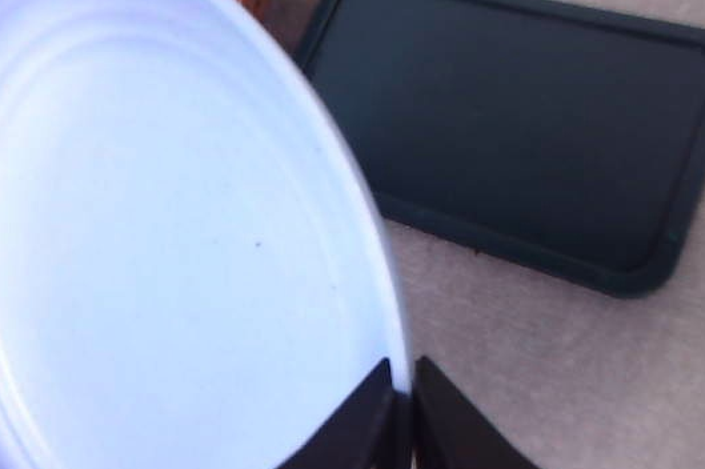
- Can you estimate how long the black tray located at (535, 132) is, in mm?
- approx. 269 mm
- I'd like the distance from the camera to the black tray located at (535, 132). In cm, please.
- approx. 36 cm
